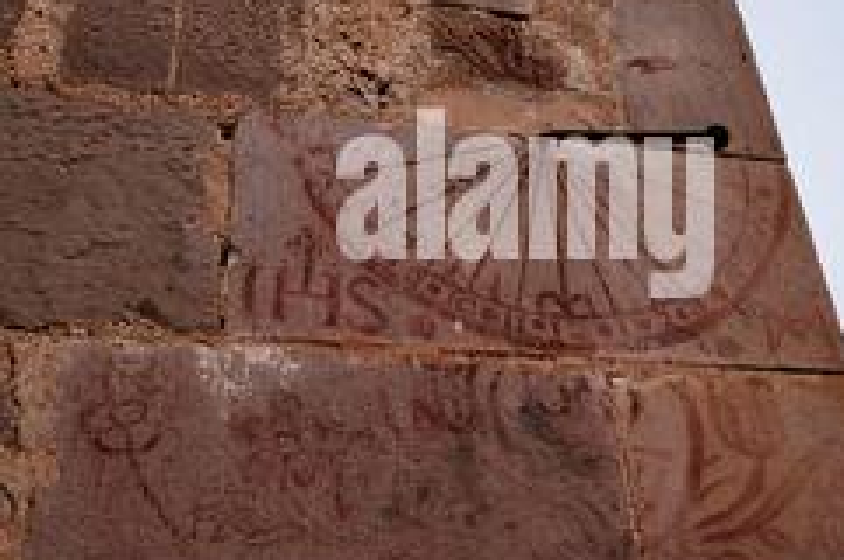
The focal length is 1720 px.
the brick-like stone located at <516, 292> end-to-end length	0.82 m
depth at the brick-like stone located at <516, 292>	2.34 m
